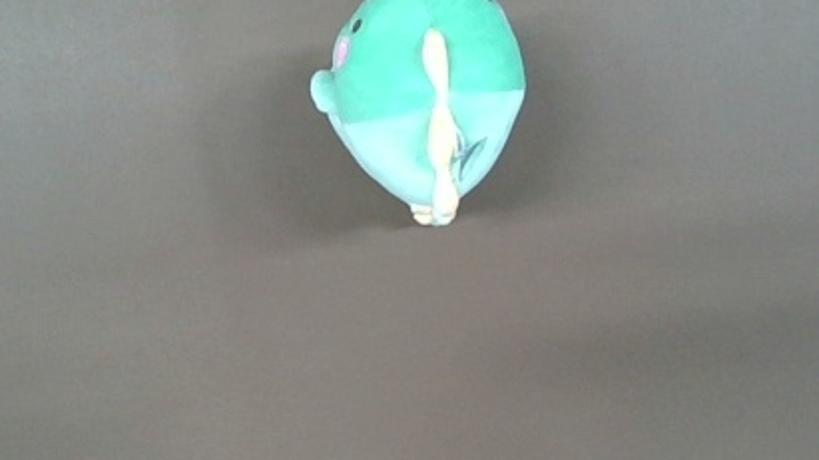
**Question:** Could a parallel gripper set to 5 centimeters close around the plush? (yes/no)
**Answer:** No.

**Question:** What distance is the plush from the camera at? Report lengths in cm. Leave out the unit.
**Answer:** 38.5

